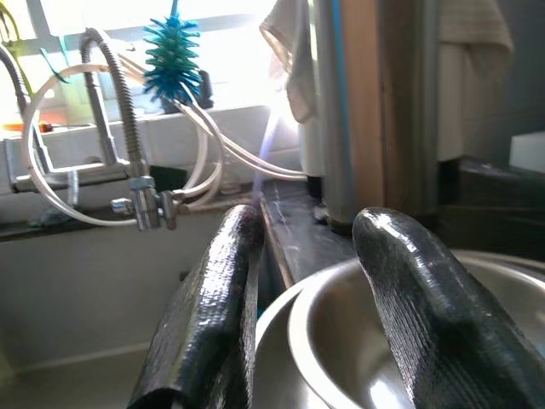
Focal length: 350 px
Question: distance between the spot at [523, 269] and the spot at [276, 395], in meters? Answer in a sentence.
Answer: Going straight from the spot at [523, 269] to the spot at [276, 395] covers 0.13 metres.

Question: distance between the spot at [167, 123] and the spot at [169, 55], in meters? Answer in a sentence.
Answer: Going straight from the spot at [167, 123] to the spot at [169, 55] covers 0.18 metres.

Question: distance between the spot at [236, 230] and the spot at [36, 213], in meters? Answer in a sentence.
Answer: Going straight from the spot at [236, 230] to the spot at [36, 213] covers 0.56 metres.

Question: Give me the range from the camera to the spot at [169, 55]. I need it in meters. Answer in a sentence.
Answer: The estimated depth of the spot at [169, 55] from the camera is 0.34 metres.

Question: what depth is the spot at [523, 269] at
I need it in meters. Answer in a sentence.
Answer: The image puts the spot at [523, 269] at a depth of 0.16 metres.

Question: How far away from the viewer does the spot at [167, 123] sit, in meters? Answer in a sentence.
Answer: The depth of the spot at [167, 123] is 0.50 metres.

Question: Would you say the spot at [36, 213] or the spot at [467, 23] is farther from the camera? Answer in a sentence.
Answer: Out of the spot at [36, 213] and the spot at [467, 23], the one further from the camera is the spot at [36, 213].

